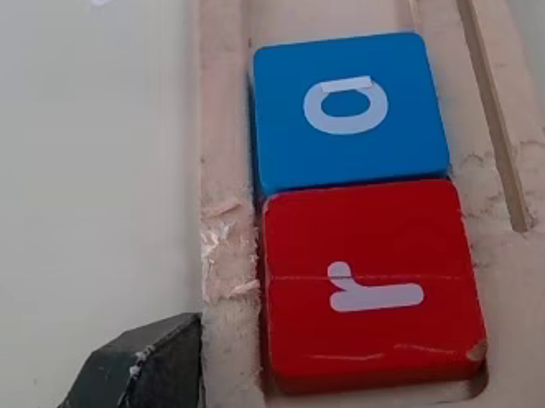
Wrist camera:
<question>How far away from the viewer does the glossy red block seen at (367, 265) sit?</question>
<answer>~9.6 centimetres</answer>
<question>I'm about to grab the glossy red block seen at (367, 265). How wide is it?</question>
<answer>~3.0 centimetres</answer>
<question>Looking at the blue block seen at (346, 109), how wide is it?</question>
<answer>~3.1 centimetres</answer>
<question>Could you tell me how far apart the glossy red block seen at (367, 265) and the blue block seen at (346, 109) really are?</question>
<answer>~3.1 centimetres</answer>
